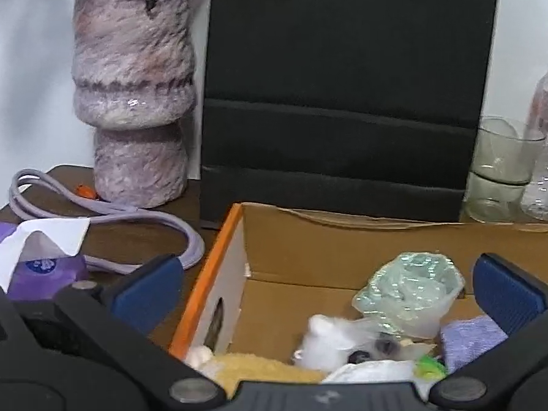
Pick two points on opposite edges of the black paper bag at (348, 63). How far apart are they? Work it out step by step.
Physical size ≈ 24.2 cm
Edges: (207, 50), (486, 77)
Apparent size = √((486 − 207)² + (77 − 50)²) = 280 px
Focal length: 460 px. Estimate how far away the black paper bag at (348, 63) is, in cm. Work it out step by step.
Depth = focal length × physical size / apparent size = 460 × 24.2 / 280 = 39.8 cm
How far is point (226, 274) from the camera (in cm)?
28.4
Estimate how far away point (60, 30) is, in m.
0.492
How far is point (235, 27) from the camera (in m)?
0.377
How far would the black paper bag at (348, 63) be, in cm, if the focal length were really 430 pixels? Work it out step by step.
Depth = focal length × physical size / apparent size = 430 × 24.2 / 280 = 37.2 cm
